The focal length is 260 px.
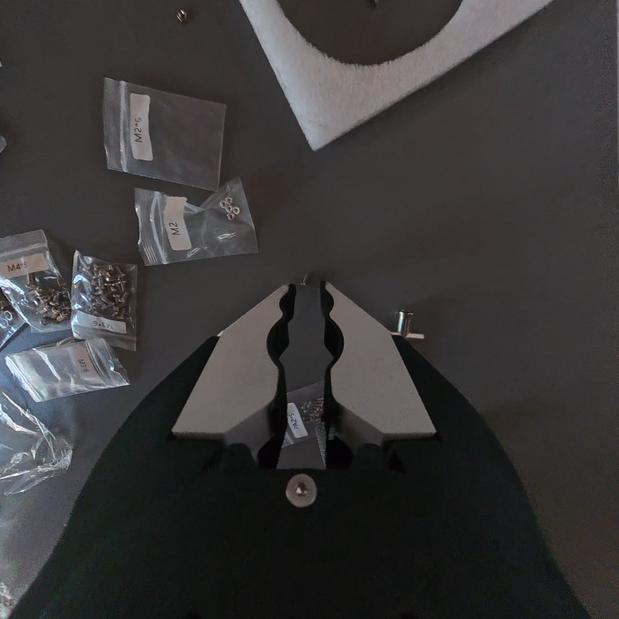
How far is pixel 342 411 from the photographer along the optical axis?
6.9 cm

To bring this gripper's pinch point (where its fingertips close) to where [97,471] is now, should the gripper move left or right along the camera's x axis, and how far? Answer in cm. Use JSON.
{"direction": "left", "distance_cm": 4.6}

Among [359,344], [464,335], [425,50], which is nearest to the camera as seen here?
[359,344]

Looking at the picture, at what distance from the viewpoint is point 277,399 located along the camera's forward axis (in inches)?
2.84

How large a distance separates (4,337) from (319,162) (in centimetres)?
23.9

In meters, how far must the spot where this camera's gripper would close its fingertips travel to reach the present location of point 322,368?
0.057

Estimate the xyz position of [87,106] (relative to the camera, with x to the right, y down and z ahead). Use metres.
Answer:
(-0.117, -0.106, 0.136)

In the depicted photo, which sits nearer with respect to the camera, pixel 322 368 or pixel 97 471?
pixel 97 471

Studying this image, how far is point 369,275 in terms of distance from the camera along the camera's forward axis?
0.501ft

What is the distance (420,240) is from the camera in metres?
0.145

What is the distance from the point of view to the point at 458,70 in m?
0.122

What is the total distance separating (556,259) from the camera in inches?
5.63

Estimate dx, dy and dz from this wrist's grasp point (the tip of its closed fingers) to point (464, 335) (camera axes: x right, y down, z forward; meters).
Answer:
(0.095, 0.030, 0.006)

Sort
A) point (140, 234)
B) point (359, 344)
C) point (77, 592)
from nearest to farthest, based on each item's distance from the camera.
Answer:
point (77, 592) → point (359, 344) → point (140, 234)

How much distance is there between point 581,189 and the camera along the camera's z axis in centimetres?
13.3

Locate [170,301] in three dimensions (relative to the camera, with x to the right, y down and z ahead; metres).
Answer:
(-0.088, -0.005, 0.165)

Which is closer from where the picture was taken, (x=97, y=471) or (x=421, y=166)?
(x=97, y=471)

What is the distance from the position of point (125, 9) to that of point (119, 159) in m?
0.065

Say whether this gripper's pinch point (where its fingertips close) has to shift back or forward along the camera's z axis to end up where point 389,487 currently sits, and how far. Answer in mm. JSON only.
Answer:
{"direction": "back", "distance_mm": 102}

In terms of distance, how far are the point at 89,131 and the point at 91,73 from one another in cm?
2.6

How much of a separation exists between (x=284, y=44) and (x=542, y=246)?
16.2 centimetres

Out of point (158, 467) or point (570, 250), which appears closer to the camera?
point (158, 467)

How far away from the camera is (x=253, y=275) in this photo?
0.515 ft

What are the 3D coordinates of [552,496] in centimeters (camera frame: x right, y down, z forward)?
(17.7, 13.6, 18.9)

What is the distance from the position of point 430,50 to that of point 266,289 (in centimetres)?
13.5

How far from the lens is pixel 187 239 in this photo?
5.46 inches

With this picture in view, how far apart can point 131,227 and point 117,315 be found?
0.188 ft
